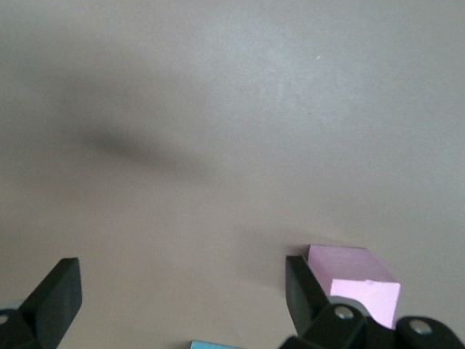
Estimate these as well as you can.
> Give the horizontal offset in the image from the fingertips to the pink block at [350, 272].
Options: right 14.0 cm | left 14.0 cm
right 14.0 cm
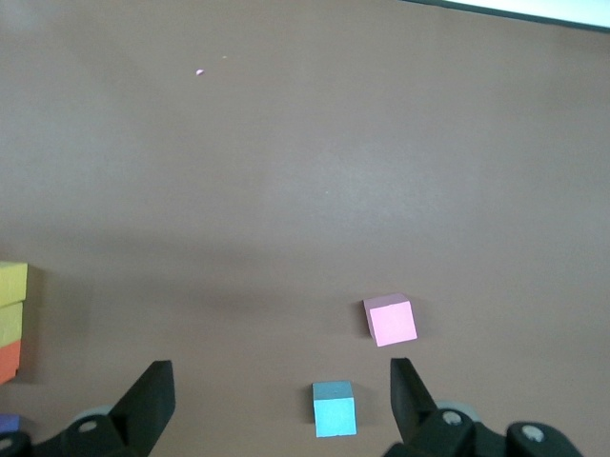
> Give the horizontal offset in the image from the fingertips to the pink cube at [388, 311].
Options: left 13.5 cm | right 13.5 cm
right 13.5 cm
